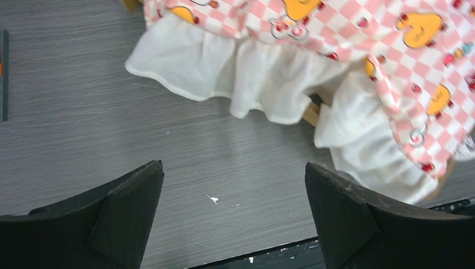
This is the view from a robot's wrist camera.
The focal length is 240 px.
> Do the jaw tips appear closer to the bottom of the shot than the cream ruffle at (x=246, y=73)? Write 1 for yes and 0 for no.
1
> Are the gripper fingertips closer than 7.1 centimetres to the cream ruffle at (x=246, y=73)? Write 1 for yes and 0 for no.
0
